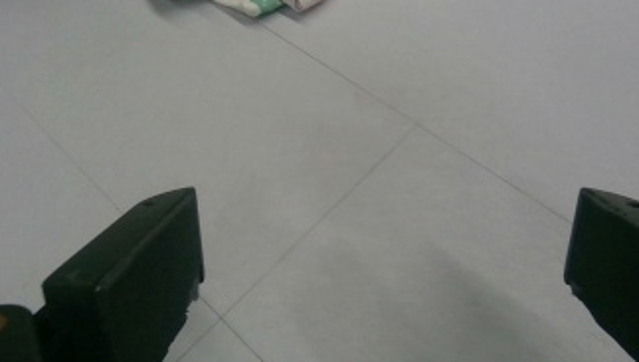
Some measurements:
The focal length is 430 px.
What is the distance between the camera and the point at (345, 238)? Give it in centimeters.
13.5
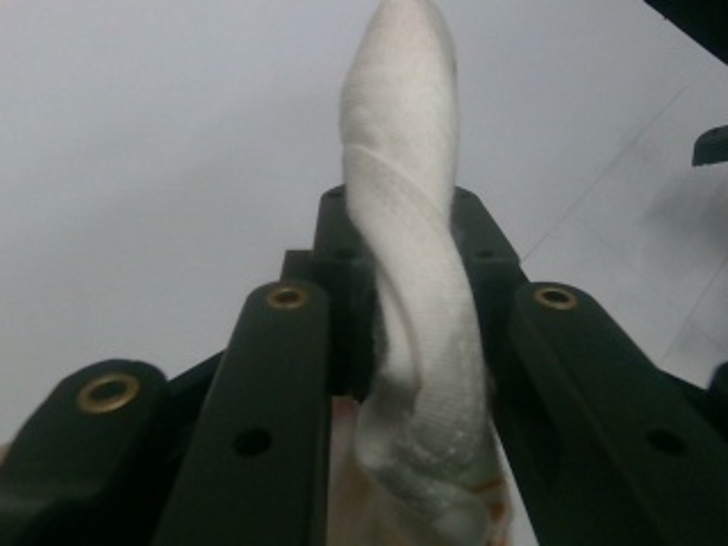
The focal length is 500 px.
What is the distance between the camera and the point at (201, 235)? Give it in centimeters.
23.8
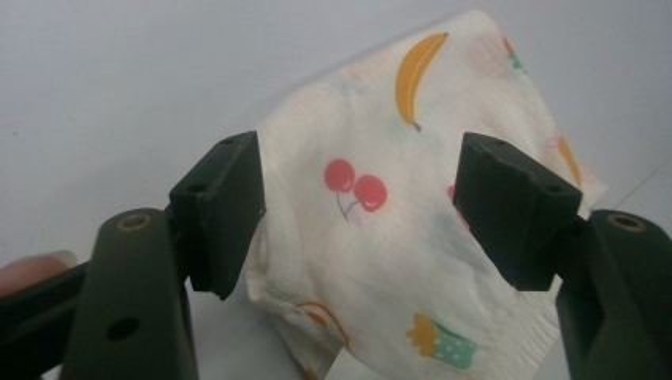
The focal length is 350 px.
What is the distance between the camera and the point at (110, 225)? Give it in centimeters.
7.5
